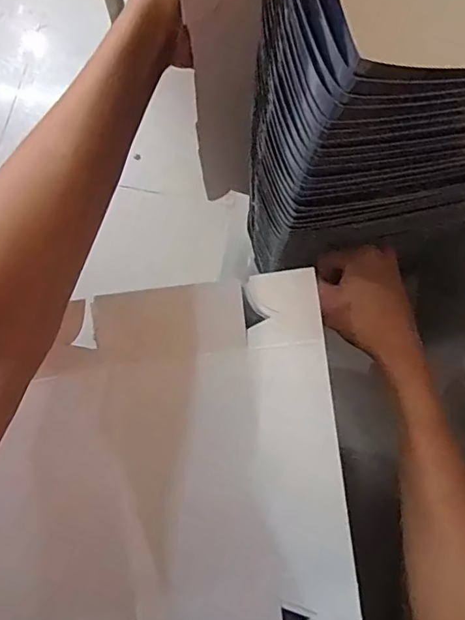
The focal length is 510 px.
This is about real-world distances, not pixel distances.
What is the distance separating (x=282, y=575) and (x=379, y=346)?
0.186m

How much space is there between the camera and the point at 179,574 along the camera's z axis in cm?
39.5

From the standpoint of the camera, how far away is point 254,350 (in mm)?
390

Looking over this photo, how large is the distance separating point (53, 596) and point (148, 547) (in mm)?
71

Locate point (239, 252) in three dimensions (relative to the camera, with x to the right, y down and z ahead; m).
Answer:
(0.009, -0.073, 0.637)

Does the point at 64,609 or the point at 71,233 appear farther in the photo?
the point at 64,609

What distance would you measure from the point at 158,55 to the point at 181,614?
39.7 centimetres

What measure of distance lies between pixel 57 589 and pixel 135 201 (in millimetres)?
621

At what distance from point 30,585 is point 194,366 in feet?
0.616

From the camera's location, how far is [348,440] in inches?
24.31

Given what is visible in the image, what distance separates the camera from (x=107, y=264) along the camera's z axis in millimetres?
881

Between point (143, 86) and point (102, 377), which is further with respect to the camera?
point (102, 377)

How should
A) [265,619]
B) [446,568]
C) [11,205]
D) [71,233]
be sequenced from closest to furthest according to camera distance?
1. [11,205]
2. [71,233]
3. [446,568]
4. [265,619]

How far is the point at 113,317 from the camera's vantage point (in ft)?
1.224

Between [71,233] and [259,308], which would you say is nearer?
[71,233]

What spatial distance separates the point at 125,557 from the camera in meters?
0.391

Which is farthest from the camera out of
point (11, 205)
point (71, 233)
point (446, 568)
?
point (446, 568)

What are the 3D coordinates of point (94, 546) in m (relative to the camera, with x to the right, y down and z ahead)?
(-0.101, 0.174, 0.385)

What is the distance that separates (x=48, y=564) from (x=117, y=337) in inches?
6.57

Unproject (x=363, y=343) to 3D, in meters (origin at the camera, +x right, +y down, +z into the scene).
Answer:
(0.104, 0.026, 0.403)

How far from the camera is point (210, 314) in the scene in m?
0.385

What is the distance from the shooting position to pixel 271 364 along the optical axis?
38.9cm

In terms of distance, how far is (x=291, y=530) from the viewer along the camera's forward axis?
0.387m
